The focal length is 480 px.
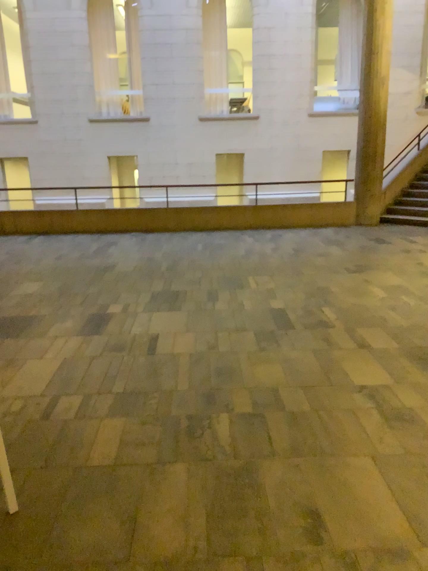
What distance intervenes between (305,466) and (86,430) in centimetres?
122

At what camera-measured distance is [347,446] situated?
252cm

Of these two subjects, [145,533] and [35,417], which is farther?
[35,417]

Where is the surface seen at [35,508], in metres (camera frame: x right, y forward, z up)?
(-0.79, 2.11, -1.02)

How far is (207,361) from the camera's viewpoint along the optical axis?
141 inches

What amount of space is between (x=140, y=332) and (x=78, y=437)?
1549 millimetres

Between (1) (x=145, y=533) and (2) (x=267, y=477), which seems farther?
(2) (x=267, y=477)

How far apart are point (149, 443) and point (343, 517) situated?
1.06m

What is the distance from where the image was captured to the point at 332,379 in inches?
128

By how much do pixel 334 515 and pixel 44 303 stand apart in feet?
11.9

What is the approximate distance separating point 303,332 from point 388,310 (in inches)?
38.9

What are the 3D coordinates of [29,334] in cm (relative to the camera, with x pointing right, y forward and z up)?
(-159, 412, -48)

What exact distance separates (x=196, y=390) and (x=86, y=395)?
0.71 metres

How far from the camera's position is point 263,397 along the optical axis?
3.05 m

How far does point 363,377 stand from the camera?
328 cm

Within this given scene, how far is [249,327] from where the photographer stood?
4195 mm

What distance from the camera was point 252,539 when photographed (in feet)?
6.31

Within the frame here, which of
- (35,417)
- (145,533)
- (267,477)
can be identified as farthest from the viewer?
(35,417)

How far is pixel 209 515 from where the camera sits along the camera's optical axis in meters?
2.06

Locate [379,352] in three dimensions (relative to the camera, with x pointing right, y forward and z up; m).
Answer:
(1.27, 3.66, -0.56)

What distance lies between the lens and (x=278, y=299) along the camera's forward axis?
15.9 ft

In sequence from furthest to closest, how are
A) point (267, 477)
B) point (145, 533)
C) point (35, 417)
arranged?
point (35, 417) > point (267, 477) > point (145, 533)
